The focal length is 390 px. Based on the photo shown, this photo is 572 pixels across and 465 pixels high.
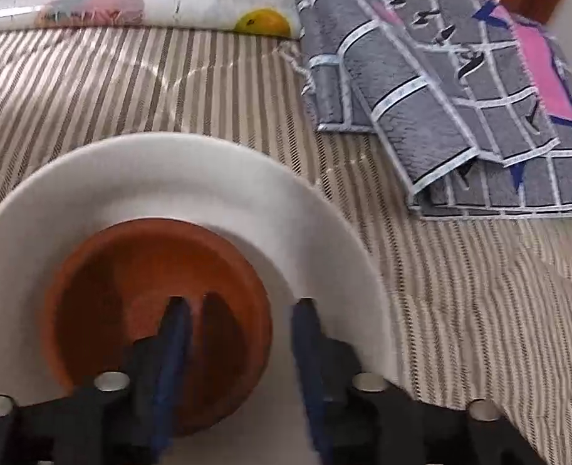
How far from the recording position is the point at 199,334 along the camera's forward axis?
0.121 metres

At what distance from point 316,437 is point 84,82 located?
0.722 ft

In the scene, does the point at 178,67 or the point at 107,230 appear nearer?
the point at 107,230

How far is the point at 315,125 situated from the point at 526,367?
189 millimetres

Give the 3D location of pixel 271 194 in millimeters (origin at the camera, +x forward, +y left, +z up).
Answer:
(123, 5, 12)

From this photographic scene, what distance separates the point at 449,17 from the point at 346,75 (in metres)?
0.101

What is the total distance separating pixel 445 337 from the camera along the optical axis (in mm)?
177

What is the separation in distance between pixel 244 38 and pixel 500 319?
24.5 centimetres

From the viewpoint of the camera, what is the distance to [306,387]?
84mm

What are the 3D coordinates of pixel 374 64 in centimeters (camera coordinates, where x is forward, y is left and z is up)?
(17.6, -4.6, 8.2)

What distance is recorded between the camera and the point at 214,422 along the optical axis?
0.101m

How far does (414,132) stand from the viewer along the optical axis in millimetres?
165

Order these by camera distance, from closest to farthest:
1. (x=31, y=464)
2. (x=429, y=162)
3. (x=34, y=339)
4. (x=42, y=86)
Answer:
(x=31, y=464) < (x=34, y=339) < (x=429, y=162) < (x=42, y=86)

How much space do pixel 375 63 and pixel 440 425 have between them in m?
0.162

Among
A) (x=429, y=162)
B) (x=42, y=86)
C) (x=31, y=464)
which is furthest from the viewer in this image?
(x=42, y=86)

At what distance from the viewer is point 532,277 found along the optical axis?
8.39 inches

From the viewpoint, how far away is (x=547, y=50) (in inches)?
9.84

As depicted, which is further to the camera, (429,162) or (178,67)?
(178,67)

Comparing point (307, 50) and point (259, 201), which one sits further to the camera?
point (307, 50)

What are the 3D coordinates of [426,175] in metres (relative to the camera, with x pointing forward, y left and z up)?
(0.161, -0.062, 0.024)

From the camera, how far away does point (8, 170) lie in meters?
0.157

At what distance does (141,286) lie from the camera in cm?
12.1

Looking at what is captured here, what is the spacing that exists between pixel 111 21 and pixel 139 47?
3.2cm
